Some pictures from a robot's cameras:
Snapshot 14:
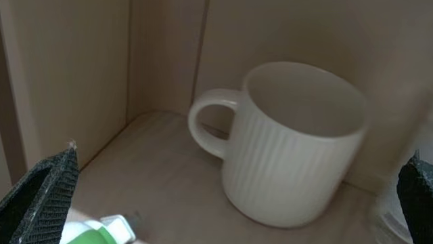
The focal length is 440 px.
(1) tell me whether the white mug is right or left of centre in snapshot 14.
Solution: Right
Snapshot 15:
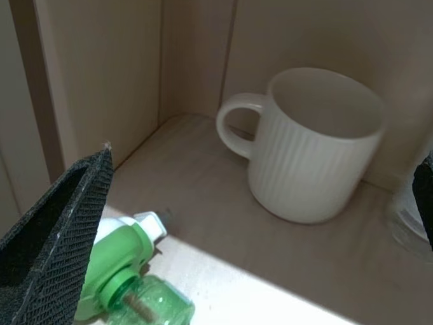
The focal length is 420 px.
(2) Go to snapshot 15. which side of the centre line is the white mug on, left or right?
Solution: Right
